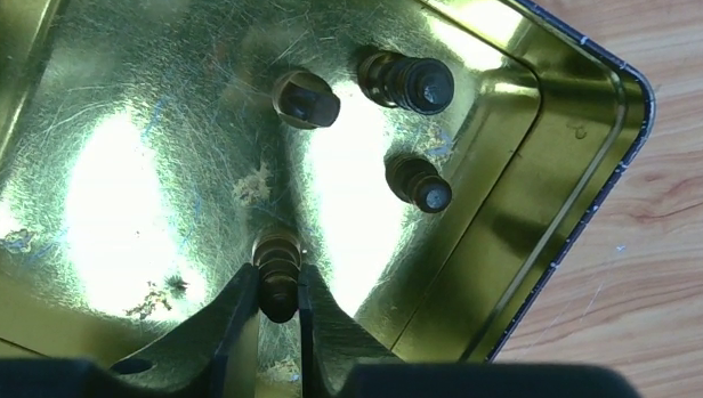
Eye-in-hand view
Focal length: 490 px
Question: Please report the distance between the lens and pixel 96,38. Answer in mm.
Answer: Pixel 96,38 sits about 144 mm away.

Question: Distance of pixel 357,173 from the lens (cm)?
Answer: Roughly 17 cm.

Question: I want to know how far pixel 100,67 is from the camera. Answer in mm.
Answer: I'd say 147 mm.

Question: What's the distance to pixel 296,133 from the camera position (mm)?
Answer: About 162 mm.

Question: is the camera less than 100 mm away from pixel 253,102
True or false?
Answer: false

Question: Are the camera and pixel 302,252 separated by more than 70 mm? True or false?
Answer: true

